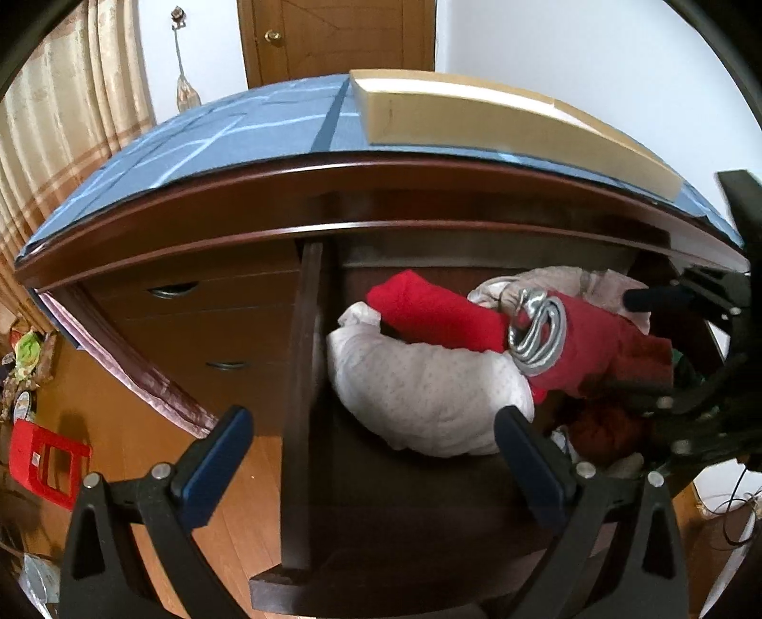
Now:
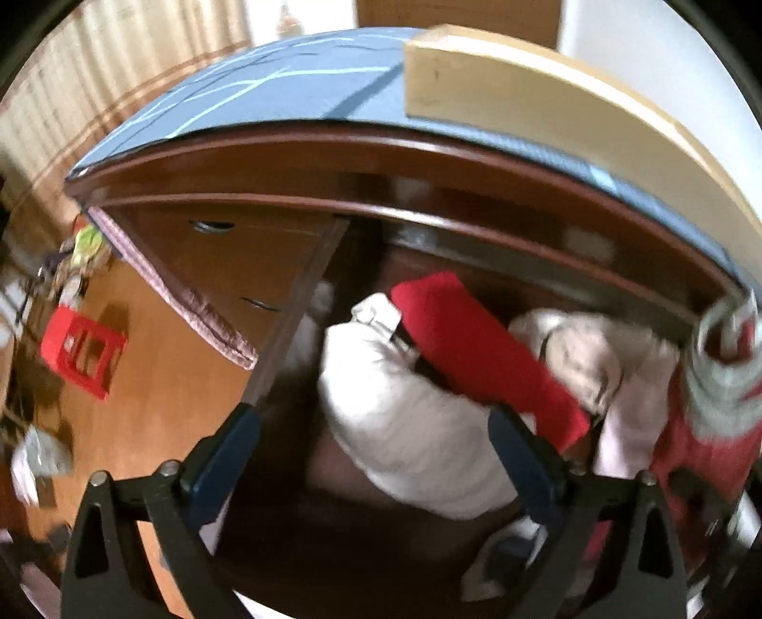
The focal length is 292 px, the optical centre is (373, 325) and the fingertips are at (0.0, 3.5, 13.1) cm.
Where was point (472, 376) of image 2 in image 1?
[455, 338]
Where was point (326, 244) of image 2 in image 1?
[310, 264]
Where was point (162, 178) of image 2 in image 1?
[136, 236]
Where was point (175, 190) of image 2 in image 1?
[148, 248]
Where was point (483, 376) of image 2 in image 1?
[464, 336]
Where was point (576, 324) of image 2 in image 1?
[518, 279]
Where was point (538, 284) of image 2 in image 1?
[476, 265]
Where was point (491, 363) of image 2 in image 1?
[465, 324]
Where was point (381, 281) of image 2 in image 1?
[348, 297]
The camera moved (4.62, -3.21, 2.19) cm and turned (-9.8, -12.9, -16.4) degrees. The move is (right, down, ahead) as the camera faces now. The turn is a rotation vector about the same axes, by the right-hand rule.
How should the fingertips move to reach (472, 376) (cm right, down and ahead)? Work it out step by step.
In image 1: (455, 338)
Lens distortion: small
Corrected for the turn = (455, 338) rotated by (9.8, 12.9, 16.4) degrees = (531, 322)
Disparity in x = 531 - 472 = 59 px
Pixels from centre = 531 - 373 = 158 px
Depth = (focal length * move right - pixels from centre * move ahead) / disparity = (292 * 4.62 - 158 * 2.19) / 59 = (1349.04 - 346.02) / 59 = 1003.02 / 59 = 17.0 cm
Right of the camera: about 6.1 cm
Down from the camera: about 3.1 cm
From the fingertips = (right, down, depth) - fingertips = (6.1, 3.1, 17.0) - (0.0, 3.5, 13.1) = (6.1, -0.4, 3.9) cm
Would closing now pinch that exact spot? no
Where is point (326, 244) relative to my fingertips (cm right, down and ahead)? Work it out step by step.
In image 1: (310, 264)
Lens distortion: small
Corrected for the turn = (310, 264) rotated by (9.8, 12.9, 16.4) degrees = (402, 205)
Disparity in x = 402 - 326 = 76 px
Pixels from centre = 402 - 373 = 29 px
Depth = (focal length * move right - pixels from centre * move ahead) / disparity = (292 * 4.62 - 29 * 2.19) / 76 = (1349.04 - 63.51) / 76 = 1285.53 / 76 = 16.9 cm
Right of the camera: about -2.8 cm
Down from the camera: about -4.9 cm
From the fingertips = (right, down, depth) - fingertips = (-2.8, -4.9, 16.9) - (0.0, 3.5, 13.1) = (-2.8, -8.4, 3.8) cm
Would closing now pinch that exact spot? no
